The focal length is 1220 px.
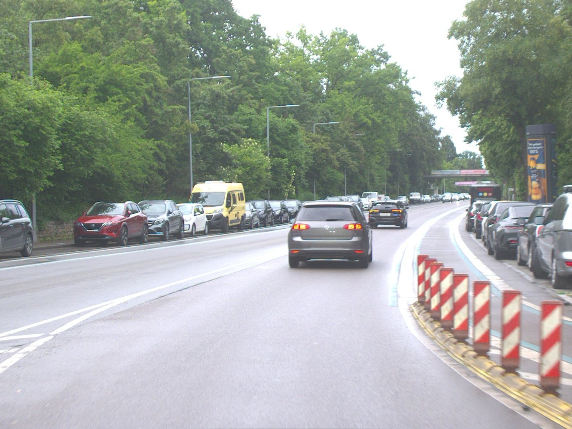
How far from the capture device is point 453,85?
6514cm

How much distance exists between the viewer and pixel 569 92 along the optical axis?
6724 cm

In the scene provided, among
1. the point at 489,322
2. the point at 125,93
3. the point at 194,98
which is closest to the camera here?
the point at 489,322

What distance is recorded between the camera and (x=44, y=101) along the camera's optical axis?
39.9 meters

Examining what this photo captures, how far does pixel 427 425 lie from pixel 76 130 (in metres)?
40.5

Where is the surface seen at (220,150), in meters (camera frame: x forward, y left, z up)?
(72.56, 3.89, 3.77)

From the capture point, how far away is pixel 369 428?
313 inches

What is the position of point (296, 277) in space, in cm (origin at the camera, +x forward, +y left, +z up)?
(2278, -20, -116)

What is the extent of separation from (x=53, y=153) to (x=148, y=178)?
18.6 meters

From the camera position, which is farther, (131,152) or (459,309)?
(131,152)

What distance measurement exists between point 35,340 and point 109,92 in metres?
44.1

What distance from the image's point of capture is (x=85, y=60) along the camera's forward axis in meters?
56.0

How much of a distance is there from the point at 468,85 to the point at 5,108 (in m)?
32.1

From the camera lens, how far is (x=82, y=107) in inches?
1880

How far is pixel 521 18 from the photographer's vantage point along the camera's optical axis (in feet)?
208

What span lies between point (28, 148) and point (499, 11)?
3508cm

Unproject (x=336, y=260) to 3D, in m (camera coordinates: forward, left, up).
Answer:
(25.19, -1.04, -0.93)

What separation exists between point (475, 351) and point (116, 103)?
4160 centimetres

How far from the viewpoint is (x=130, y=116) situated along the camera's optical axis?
52.6 metres

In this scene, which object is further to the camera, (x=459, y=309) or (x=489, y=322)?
(x=459, y=309)

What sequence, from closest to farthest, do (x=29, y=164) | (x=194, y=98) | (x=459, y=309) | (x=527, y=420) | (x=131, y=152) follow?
(x=527, y=420) → (x=459, y=309) → (x=29, y=164) → (x=131, y=152) → (x=194, y=98)

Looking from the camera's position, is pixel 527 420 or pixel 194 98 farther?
pixel 194 98

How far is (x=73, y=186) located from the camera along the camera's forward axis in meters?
47.1
